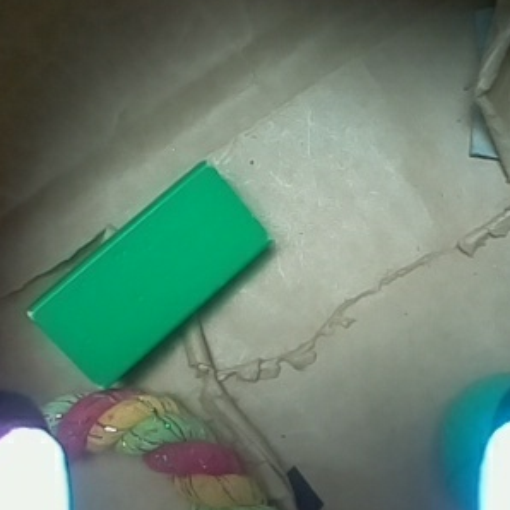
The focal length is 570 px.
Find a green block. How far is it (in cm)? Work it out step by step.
Pixel: (110, 310)
Edge pixels: (64, 352), (238, 198)
Size in the image = sqrt((238 - 64)^2 + (352 - 198)^2) = 232 px
Actual size: about 6.3 cm
Depth = focal length * actual size / size in the image = 570 * 6.3 / 232 = 15.5 cm
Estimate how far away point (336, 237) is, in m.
0.169
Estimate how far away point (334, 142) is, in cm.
17.3
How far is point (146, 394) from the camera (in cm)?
15.8
